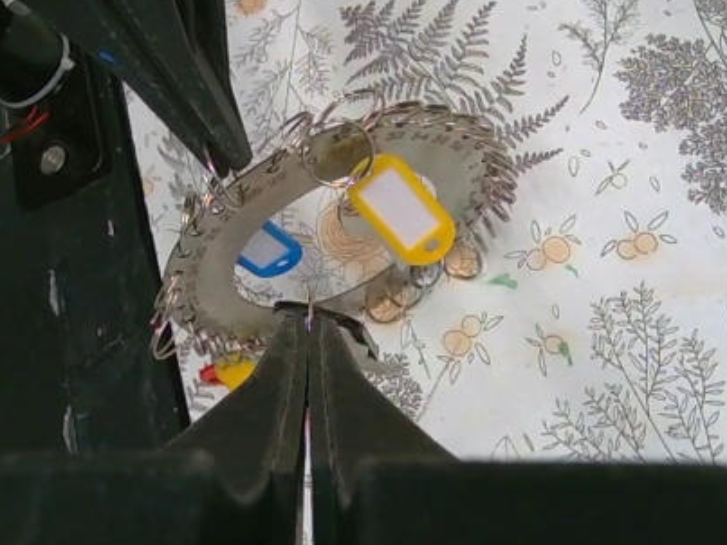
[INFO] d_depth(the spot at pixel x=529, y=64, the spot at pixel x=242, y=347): 5.7 cm
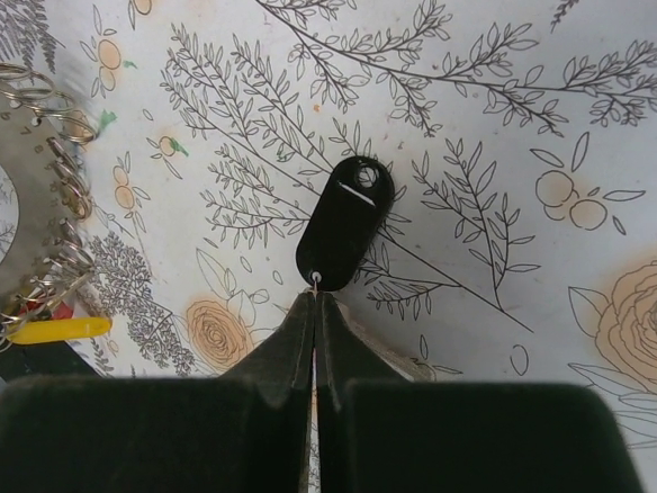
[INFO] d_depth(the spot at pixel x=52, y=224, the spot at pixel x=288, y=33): 7.9 cm
